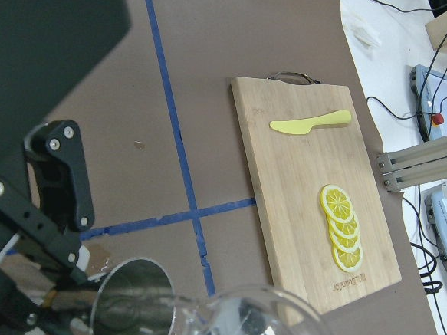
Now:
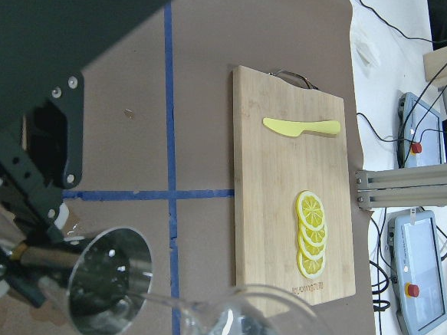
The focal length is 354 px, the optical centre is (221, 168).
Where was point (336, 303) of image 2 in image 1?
[383, 293]
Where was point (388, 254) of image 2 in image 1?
[431, 233]
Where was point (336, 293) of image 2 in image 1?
[381, 283]
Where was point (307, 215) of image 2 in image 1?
[334, 209]
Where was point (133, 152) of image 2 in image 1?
[149, 181]
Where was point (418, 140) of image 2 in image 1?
[438, 111]
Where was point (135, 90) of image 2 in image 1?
[140, 121]
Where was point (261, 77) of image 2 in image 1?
[260, 83]
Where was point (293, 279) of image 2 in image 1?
[332, 275]
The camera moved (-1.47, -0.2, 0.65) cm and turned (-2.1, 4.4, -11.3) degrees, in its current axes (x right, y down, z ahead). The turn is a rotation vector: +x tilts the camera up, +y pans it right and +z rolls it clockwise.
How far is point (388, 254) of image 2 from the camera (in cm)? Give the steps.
Match in image 1: (431, 233)
Lens distortion: small
Without the rotation = (431, 233) rotated by (2.1, -4.4, 11.3) degrees = (380, 253)
Disparity in x = 380 − 388 = -8 px, too small to triangulate
Depth ≈ 86.1 cm
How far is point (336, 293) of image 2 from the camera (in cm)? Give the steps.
Match in image 1: (381, 283)
Lens distortion: small
Without the rotation = (381, 283) rotated by (2.1, -4.4, 11.3) degrees = (325, 291)
Disparity in x = 325 − 336 = -11 px
Pixels from centre = 325 − 221 = 104 px
Depth = (focal length × move right − pixels from centre × move ahead) ÷ disparity = (354 × (-1.47) − 104 × 0.65) ÷ (-11) = (-520.38 − 67.6) ÷ (-11) = -587.98 ÷ (-11) = 53.5 cm
